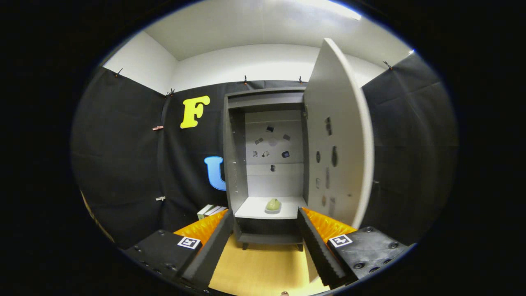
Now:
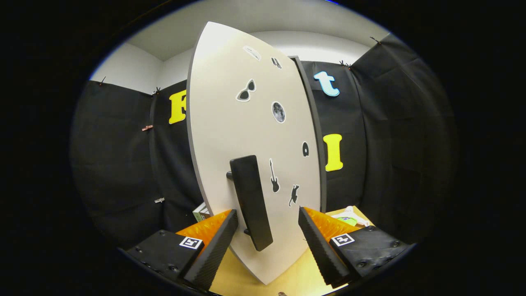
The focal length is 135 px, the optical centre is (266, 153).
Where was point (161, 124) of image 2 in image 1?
[172, 127]
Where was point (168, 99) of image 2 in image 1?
[181, 103]
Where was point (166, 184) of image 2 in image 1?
[168, 184]
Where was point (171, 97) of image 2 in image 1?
[185, 101]
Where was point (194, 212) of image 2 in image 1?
[199, 214]
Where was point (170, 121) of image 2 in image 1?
[181, 126]
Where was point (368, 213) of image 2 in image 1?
hidden
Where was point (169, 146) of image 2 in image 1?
[178, 149]
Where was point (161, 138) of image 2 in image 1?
[170, 140]
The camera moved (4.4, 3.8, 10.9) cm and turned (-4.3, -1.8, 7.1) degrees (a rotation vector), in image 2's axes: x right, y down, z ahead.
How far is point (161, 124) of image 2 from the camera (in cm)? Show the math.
Same point in image 1: (172, 127)
Lens distortion: too large to triangulate
Depth ≈ 78.9 cm
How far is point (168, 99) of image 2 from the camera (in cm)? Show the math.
Same point in image 1: (181, 103)
Lens distortion: too large to triangulate
Depth ≈ 77.8 cm
